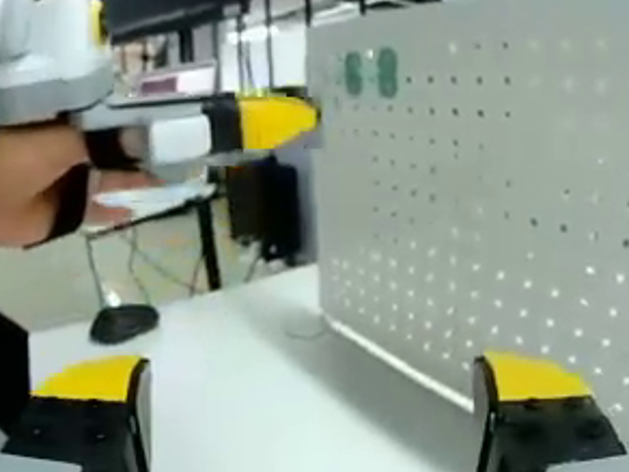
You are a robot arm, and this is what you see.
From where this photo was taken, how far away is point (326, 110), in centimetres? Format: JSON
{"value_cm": 49}

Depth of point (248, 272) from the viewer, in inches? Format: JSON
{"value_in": 105}

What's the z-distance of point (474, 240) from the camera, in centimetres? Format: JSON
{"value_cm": 36}

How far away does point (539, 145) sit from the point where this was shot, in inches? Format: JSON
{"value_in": 11}

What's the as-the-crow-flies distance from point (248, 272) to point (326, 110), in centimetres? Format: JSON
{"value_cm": 225}

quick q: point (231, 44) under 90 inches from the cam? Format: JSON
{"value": false}

